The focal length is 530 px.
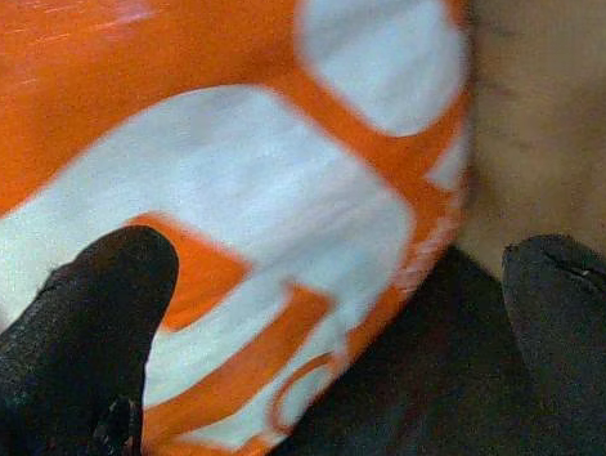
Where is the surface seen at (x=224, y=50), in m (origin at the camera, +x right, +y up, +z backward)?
(-0.029, 0.064, -0.189)

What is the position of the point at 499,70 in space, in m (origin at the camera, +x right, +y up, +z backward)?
(0.120, 0.096, -0.319)

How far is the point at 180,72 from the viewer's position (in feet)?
0.605

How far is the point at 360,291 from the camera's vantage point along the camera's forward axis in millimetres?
301

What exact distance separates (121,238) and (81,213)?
4.60 inches

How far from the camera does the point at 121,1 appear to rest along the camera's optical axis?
0.166m

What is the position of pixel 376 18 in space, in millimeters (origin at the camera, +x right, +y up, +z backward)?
(31, 89, -222)

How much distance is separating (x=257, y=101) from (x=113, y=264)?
13.8 centimetres

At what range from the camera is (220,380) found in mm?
262

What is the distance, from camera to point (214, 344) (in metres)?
0.248

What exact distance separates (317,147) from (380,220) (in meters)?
0.071

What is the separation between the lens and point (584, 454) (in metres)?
0.075

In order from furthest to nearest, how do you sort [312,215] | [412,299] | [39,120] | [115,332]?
[412,299]
[312,215]
[39,120]
[115,332]

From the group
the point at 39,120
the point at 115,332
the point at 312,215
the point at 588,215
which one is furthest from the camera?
the point at 588,215

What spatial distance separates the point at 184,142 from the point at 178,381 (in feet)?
0.397

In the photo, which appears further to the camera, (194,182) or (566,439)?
(194,182)

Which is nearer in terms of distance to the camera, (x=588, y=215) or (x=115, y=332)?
(x=115, y=332)

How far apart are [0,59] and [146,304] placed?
0.123 metres

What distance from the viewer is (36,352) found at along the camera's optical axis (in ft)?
0.202

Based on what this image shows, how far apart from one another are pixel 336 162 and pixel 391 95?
0.139ft

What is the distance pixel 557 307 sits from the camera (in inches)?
3.17

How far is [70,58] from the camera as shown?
0.550 feet
